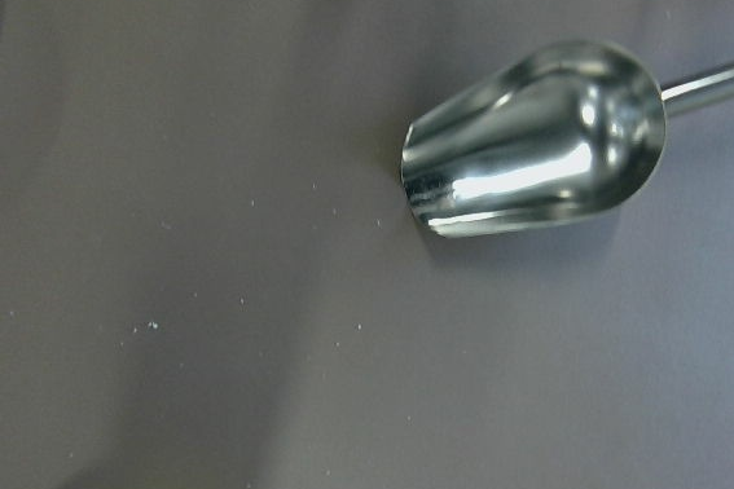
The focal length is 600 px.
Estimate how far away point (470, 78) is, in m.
0.370
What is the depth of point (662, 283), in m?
0.375
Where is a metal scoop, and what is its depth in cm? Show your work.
Location: (553, 141)
Edge pixels: (573, 41), (646, 180)
Span in the image = √((646 − 573)² + (180 − 41)²) = 157 px
True span ≈ 8.8 cm
Distance from the camera = focal length × true span ÷ span in the image = 600 × 8.8 ÷ 157 = 33.6 cm
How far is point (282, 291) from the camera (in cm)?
35.6
